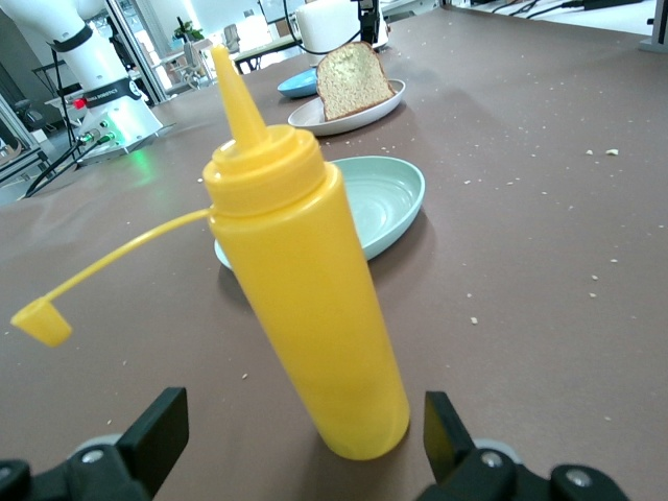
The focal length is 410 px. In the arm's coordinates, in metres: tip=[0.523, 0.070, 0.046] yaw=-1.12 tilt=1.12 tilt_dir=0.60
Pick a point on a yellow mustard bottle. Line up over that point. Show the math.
Yellow mustard bottle: at (302, 291)
Spot straight below the gripper: (309, 399)
Offset right in the picture ≈ 0.017 m
Offset up in the picture ≈ -0.002 m
Picture right, in the arm's axes = (cos(yaw), sin(yaw)) = (cos(-1.12), sin(-1.12)) = (0.436, -0.900)
Picture up, in the arm's axes = (-sin(yaw), cos(yaw)) = (0.900, 0.436)
Move = offset right × picture right + offset up × picture up = 0.017 × (0.436, -0.900) + (-0.002) × (0.900, 0.436) = (0.006, -0.016) m
Goal = tip + move = (0.523, 0.070) + (0.006, -0.016) = (0.529, 0.054) m
Length of the move = √(0.006² + (-0.016)²) = 0.017 m
Lined up before moving (within 0.02 m)? 0.017 < 0.02, so yes
